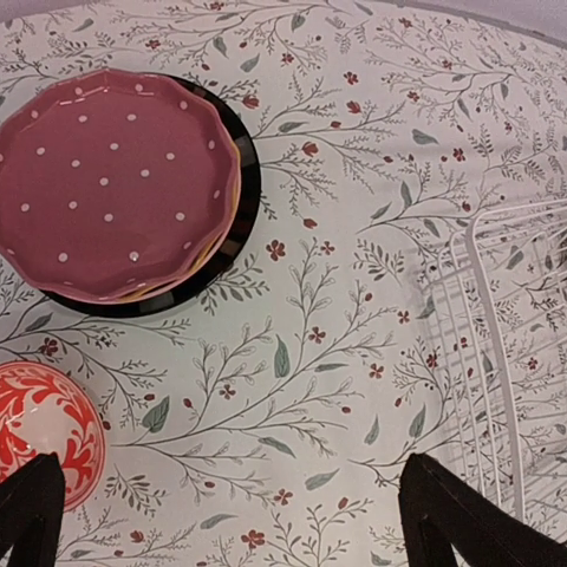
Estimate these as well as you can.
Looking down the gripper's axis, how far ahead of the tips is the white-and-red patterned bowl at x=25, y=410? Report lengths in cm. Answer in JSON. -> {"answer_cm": 14.8}
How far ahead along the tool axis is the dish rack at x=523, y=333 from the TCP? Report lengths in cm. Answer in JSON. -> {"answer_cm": 22.0}
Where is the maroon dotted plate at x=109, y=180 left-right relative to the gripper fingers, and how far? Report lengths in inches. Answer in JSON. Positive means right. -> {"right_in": -3.6}
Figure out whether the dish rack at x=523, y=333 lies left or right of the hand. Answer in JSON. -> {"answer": "right"}
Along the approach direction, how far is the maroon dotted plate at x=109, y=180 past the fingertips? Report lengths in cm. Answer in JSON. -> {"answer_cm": 22.7}
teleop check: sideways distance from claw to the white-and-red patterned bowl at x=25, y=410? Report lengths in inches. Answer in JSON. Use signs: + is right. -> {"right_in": -6.5}
